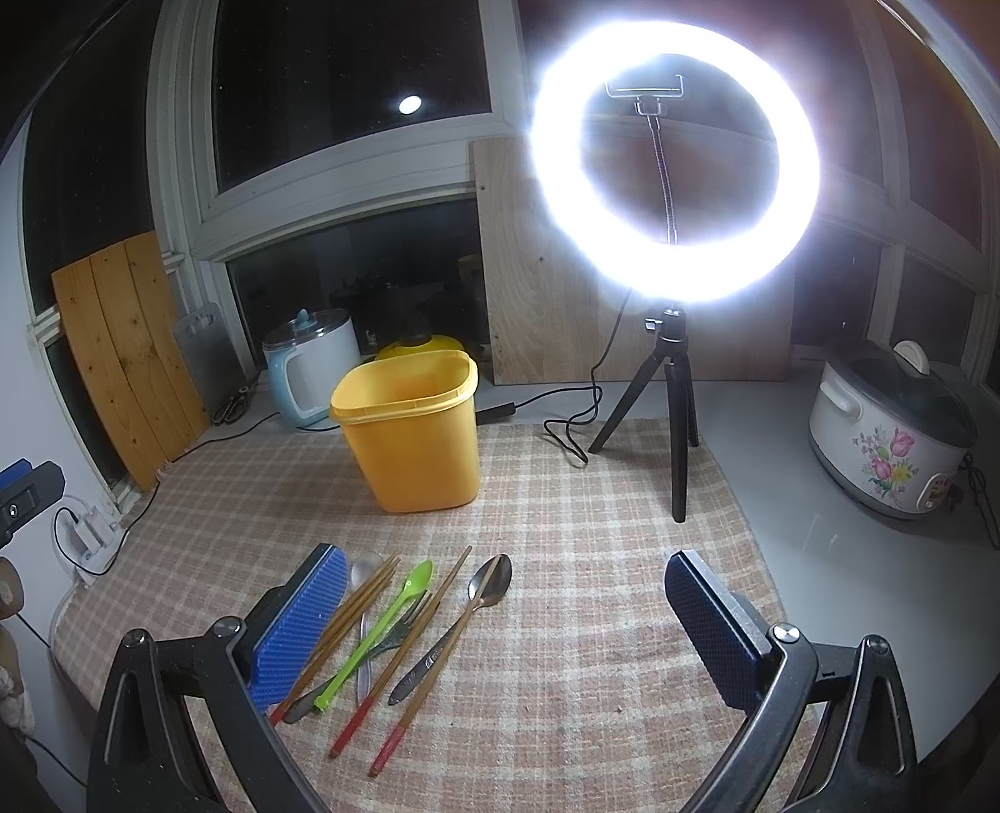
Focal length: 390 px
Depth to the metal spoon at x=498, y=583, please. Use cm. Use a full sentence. The distance from the camera to the metal spoon at x=498, y=583 is 32.5 cm.
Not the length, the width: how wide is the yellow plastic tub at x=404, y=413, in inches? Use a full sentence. Edge to edge, the yellow plastic tub at x=404, y=413 spans 4.9 in.
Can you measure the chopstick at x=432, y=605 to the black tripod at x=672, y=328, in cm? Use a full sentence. The vector from the chopstick at x=432, y=605 to the black tripod at x=672, y=328 has a length of 33.6 cm.
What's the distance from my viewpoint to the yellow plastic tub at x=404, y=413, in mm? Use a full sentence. The yellow plastic tub at x=404, y=413 appears at a camera distance of 326 mm.
